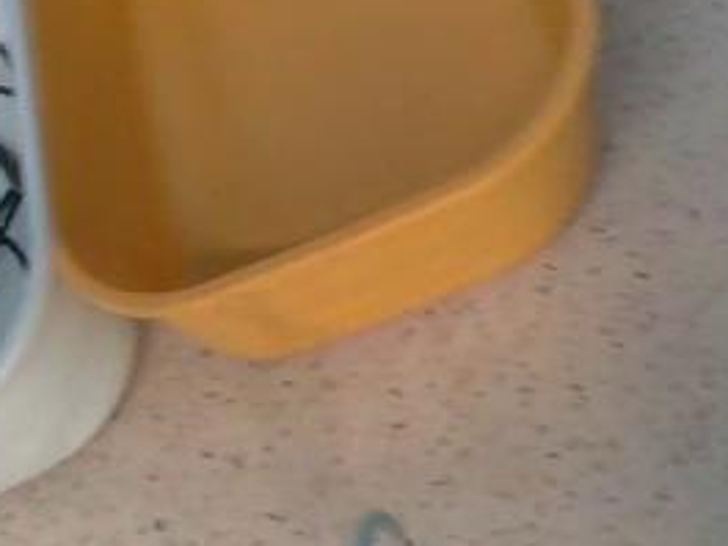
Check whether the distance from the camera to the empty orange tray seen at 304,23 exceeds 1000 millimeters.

No

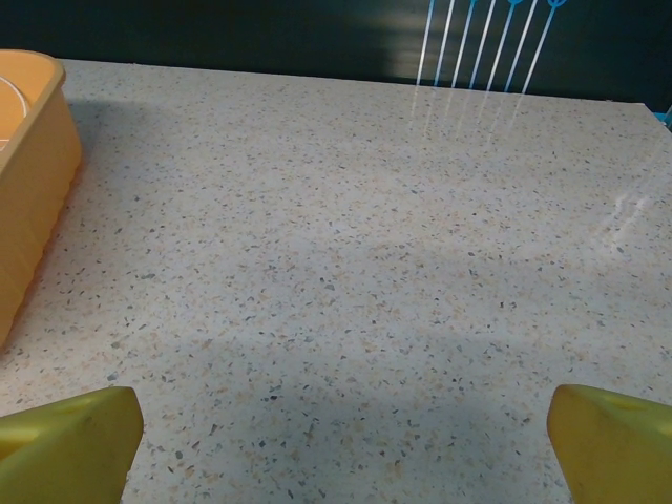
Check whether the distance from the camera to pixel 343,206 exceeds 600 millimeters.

No

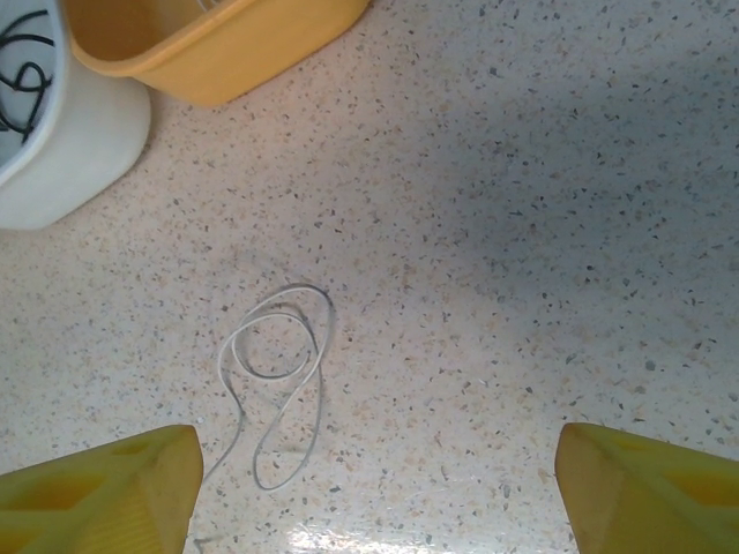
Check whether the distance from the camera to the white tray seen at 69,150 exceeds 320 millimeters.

No

